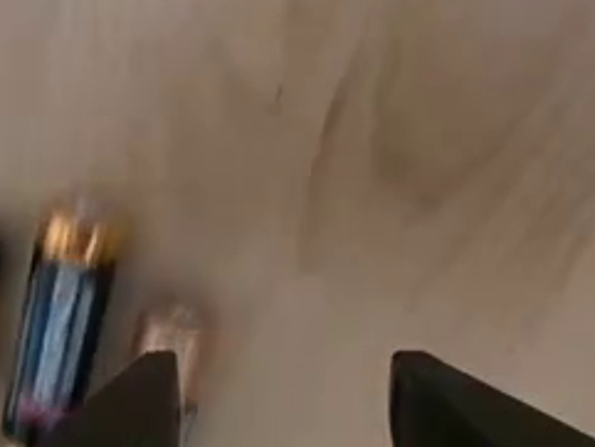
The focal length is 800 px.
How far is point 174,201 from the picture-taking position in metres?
0.134

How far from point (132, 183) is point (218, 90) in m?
0.021

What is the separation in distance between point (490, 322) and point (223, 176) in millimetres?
52

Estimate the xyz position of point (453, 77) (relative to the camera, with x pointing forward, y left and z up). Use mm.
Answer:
(129, -24, 23)

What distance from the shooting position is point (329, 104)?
0.426 ft

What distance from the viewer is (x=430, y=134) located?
132 millimetres

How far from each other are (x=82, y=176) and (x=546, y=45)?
0.077 meters

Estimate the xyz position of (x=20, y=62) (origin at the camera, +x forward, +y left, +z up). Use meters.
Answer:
(0.126, 0.045, 0.026)

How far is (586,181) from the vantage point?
0.135 meters

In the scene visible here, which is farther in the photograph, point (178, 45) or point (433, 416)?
point (178, 45)

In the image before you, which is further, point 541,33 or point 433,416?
point 541,33

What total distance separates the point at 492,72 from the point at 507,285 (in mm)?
36

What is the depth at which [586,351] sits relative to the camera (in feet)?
0.471

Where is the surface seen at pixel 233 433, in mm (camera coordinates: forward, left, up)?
(147, 12, -39)

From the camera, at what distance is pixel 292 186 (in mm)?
134

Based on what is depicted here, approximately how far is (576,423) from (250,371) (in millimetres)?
59

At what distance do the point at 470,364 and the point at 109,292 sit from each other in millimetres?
64

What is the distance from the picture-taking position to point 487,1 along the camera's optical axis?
0.126 metres

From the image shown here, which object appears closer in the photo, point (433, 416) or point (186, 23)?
point (433, 416)

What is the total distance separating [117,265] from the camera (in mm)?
136

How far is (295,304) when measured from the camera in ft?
0.460
